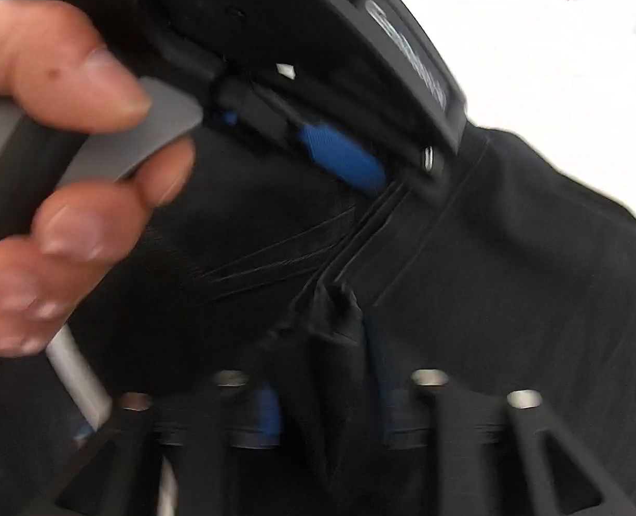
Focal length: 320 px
### Find the pants. Give the pixel, then the depth in centimetres.
(519, 290), 14.9 centimeters

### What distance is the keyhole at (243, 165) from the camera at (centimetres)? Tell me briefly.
I can't tell, because I don't see any keyhole.

### Which is farther out, point (127, 408) or point (561, 303)? Tell me briefly.
The farther one is point (561, 303).

